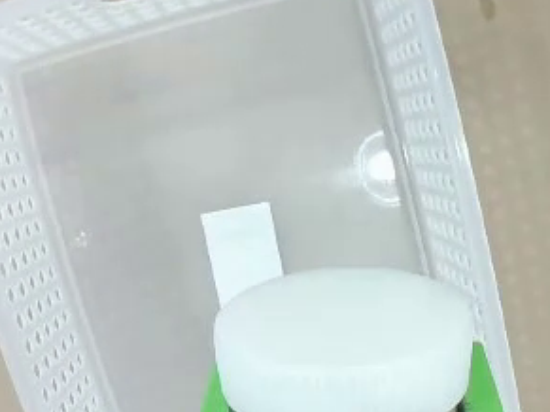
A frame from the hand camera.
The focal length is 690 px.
Input: If I'm looking through this camera, how far away is the flask near 337,375? Report lengths in millimeters.
Output: 111
Input: Am I right that the spot at pixel 261,244 is closer to the camera than the spot at pixel 4,278, or not? Reply YES or NO.
Output: NO
Input: Okay, how far behind the spot at pixel 263,327 does the spot at pixel 488,133 sit? Report lengths in millimeters.
Output: 213
Input: Where along the depth axis is the spot at pixel 191,6, counting from the camera? Report lengths in millimeters.
Output: 317
Input: Give me the range from the camera to the spot at pixel 4,44. Report lengths in millimeters.
Output: 293
